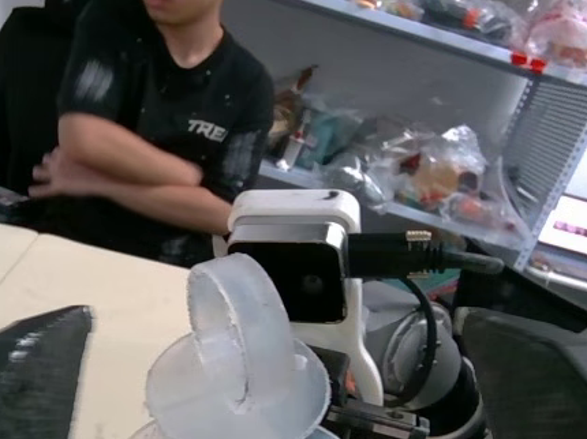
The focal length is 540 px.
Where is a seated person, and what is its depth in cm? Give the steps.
Location: (156, 122)
Opposite edges: (65, 72), (270, 129)
Apparent size = √((270 - 65)² + (129 - 72)²) = 213 px
Actual size ≈ 37.6 cm
Distance = focal length · actual size / apparent size = 540 · 37.6 / 213 = 95.3 cm
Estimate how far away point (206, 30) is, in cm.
91.4
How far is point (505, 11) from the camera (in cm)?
135.3
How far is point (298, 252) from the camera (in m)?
0.192
